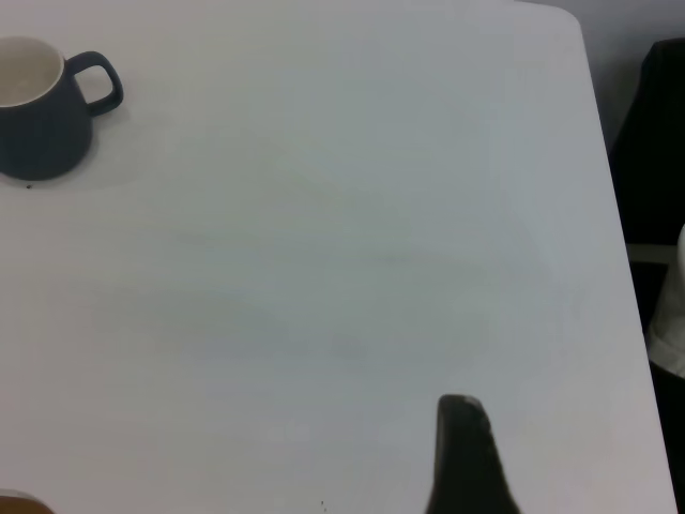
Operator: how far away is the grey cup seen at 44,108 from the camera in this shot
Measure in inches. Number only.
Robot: 19.1
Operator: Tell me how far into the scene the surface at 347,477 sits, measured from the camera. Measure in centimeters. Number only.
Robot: 44.4
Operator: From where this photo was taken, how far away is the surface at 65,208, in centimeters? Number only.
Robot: 53.0
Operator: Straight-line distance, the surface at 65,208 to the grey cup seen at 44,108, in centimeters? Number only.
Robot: 8.3
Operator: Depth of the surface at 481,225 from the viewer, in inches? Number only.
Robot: 22.0
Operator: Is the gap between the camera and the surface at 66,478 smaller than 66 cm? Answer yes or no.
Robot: yes
